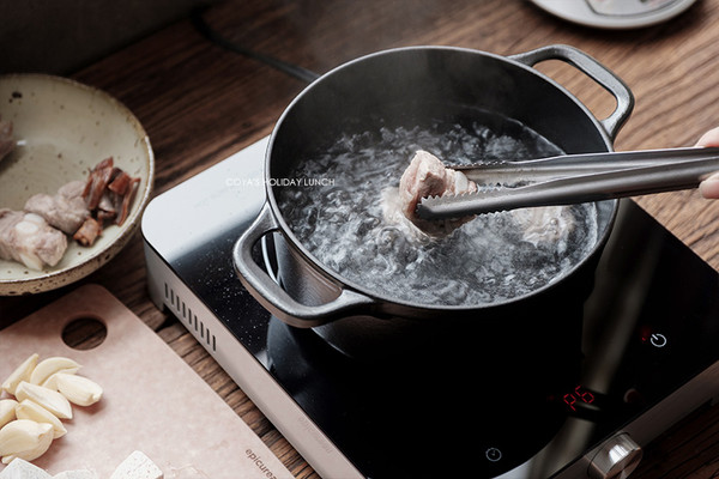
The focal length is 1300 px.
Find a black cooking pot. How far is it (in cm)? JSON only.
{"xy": [410, 107], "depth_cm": 87.4}
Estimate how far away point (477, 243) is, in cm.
79.3
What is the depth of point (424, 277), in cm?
77.6
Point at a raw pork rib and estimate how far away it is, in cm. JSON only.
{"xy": [430, 186], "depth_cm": 76.5}
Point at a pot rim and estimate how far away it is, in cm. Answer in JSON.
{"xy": [403, 302], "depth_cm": 69.7}
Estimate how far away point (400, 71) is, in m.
0.843
